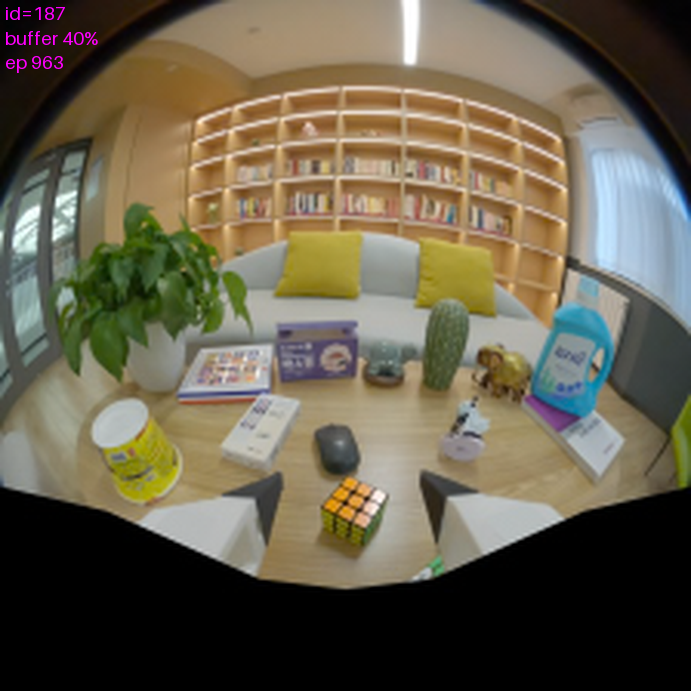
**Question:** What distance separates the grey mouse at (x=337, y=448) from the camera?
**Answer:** Around 34.4 centimeters.

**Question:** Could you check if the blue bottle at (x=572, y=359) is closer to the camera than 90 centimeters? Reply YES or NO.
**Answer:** YES.

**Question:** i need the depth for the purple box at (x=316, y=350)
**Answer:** Around 52.9 centimeters.

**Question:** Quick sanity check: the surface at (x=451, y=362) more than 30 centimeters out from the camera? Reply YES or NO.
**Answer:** YES.

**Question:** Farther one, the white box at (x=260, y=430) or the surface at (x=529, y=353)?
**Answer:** The surface at (x=529, y=353).

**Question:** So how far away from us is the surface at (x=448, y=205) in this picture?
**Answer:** Around 209.4 centimeters.

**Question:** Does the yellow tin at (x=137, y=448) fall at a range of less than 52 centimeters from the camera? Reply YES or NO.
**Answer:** YES.

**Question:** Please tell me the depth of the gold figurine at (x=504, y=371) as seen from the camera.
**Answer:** Around 47.2 centimeters.

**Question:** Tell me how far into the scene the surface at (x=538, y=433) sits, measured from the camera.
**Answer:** Around 38.9 centimeters.

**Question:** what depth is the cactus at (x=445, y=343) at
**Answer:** Around 47.4 centimeters.

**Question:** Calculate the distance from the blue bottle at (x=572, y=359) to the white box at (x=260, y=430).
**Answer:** Around 57.1 centimeters.

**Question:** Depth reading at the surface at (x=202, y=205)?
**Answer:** Around 239.1 centimeters.

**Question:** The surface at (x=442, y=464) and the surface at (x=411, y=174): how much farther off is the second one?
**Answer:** Around 168.1 centimeters.

